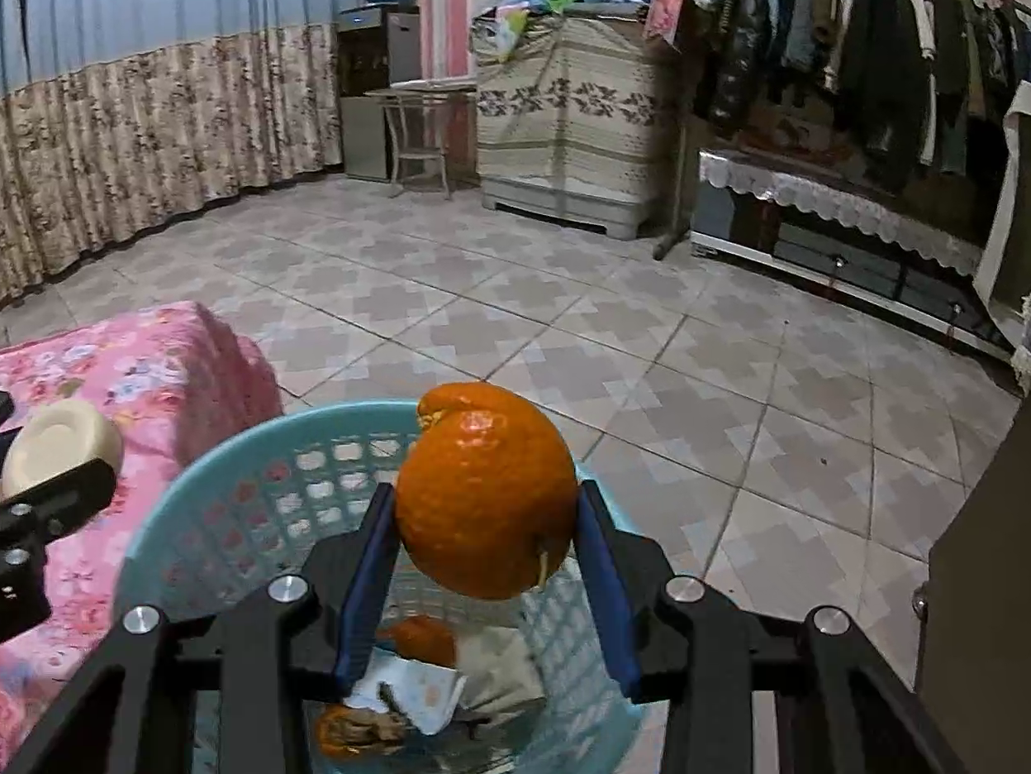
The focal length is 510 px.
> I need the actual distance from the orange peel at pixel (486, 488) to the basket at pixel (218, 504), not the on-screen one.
around 22 cm
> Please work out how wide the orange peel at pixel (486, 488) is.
around 4 cm
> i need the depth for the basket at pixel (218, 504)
around 25 cm
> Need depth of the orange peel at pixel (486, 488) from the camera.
around 10 cm
